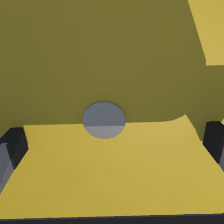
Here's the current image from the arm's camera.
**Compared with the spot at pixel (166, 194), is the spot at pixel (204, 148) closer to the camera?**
yes

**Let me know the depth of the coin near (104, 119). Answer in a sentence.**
The photo places the coin near (104, 119) at a depth of 0.112 metres.

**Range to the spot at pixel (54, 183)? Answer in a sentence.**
The depth of the spot at pixel (54, 183) is 0.141 metres.

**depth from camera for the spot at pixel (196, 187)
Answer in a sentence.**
The spot at pixel (196, 187) is at a depth of 0.142 metres.

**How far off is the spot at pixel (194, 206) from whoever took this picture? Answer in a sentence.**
The estimated depth of the spot at pixel (194, 206) from the camera is 0.153 metres.

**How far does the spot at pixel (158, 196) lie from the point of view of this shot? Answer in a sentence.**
Seen from the camera, the spot at pixel (158, 196) lies at a depth of 0.147 metres.

